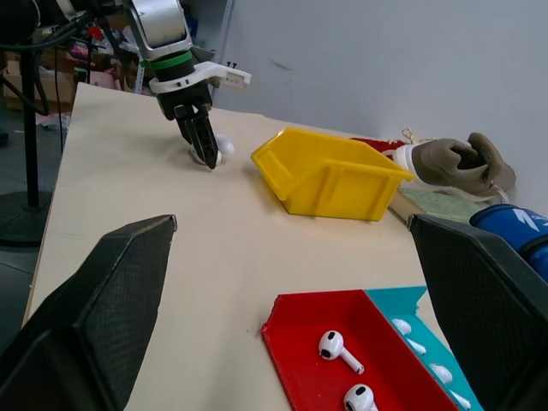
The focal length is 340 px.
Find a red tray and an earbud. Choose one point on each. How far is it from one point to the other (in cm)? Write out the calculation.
Red tray: pixel (317, 383), depth ≈ 20.8 cm
Earbud: pixel (358, 398), depth ≈ 19.2 cm
Offset in the image plane ≈ 2.1 cm
Depth offset = 20.8 − 19.2 = 1.6 cm
Distance = √(offset in the image plane² + depth offset²) = √(2.1² + 1.6²) = 2.6 cm
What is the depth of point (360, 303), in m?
0.25
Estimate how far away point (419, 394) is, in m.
0.20
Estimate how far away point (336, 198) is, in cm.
41.7
